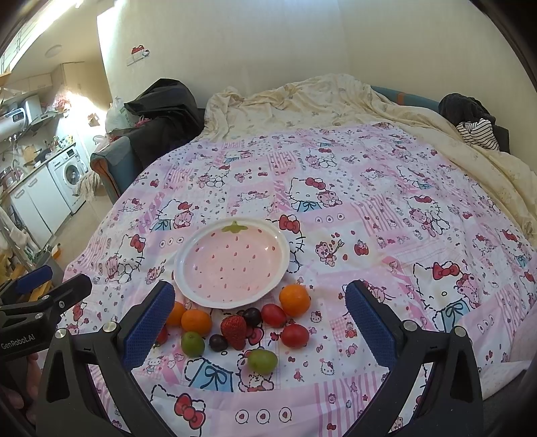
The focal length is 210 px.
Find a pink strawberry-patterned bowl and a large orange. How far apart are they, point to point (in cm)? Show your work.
Pink strawberry-patterned bowl: pixel (232, 261), depth ≈ 36.3 cm
Large orange: pixel (295, 301), depth ≈ 25.1 cm
Offset in the image plane ≈ 10.1 cm
Depth offset = 36.3 − 25.1 = 11.2 cm
Total distance = √(offset in the image plane² + depth offset²) = √(10.1² + 11.2²) = 15.1 cm
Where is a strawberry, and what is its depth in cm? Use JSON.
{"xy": [234, 325], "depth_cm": 23.7}
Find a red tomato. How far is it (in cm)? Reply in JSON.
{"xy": [273, 314], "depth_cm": 25.2}
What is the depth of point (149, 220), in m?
0.452
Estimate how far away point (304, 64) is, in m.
1.266
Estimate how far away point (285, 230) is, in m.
0.386
